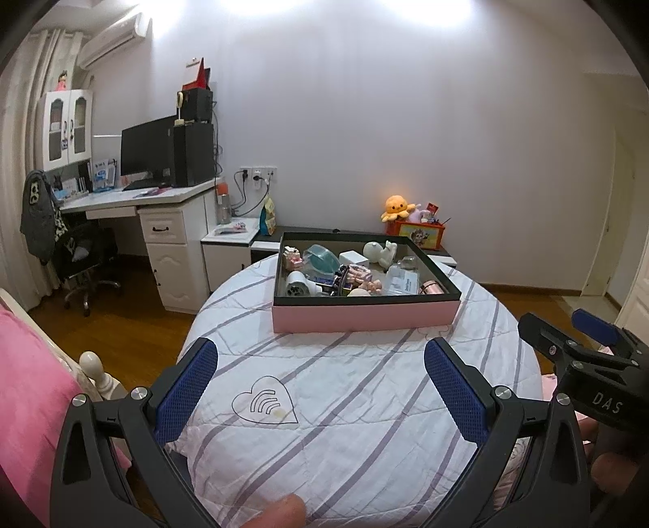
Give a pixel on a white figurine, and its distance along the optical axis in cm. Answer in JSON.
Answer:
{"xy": [376, 250], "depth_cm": 50.1}

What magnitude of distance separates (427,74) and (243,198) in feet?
4.810

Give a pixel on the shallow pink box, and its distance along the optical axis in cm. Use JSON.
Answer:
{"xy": [364, 317], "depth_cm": 33.2}

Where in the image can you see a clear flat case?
(401,280)

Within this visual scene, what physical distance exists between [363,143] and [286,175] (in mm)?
515

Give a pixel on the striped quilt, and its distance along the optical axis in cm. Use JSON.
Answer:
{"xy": [364, 427], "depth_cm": 20.8}

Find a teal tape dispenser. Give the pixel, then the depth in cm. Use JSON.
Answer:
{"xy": [324, 256], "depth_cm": 43.3}

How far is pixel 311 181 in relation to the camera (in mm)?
1497

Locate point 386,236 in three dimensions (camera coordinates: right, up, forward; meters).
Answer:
(0.148, 0.067, 0.533)

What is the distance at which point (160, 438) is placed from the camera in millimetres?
52

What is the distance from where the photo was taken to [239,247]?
1.307 metres

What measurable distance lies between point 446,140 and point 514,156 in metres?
0.606

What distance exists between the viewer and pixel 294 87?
4.008 ft

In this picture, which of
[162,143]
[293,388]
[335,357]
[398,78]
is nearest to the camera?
[293,388]

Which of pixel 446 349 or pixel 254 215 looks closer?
pixel 446 349

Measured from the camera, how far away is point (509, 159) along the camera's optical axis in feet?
4.223

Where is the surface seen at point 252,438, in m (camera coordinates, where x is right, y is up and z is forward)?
(-0.062, -0.161, 0.190)

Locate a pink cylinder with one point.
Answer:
(431, 288)

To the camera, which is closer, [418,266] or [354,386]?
[354,386]

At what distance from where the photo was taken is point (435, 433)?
0.195 m

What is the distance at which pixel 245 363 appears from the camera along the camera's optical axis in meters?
0.275

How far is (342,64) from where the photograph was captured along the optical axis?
3.740 ft

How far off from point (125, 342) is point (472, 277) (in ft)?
8.081
